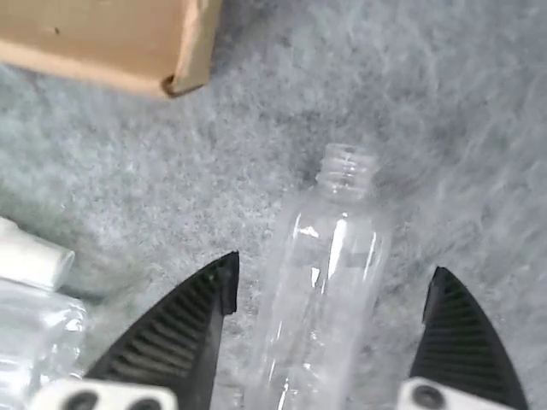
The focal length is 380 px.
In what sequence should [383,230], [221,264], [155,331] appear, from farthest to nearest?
[383,230] → [221,264] → [155,331]

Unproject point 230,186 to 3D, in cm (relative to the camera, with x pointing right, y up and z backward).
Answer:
(-2.1, 0.8, -15.5)

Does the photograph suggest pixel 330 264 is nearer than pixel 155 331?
No

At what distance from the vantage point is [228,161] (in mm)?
152

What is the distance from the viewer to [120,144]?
5.91 inches

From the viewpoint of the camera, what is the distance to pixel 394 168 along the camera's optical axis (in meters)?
0.154

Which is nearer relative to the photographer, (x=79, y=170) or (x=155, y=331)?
(x=155, y=331)

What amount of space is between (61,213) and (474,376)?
0.506 feet

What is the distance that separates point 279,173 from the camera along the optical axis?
0.506 feet

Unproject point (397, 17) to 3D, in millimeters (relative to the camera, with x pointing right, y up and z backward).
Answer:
(42, 68, -139)

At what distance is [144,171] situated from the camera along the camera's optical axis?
0.153 m

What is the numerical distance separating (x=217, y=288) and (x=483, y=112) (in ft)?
0.389

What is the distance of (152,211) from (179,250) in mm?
20

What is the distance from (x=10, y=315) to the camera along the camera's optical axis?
16.8 cm

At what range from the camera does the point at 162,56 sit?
14.0cm

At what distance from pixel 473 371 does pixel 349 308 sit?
0.296 ft

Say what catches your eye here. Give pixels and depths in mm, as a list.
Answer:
- tabletop (470, 127): 150 mm

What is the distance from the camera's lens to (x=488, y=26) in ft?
0.459
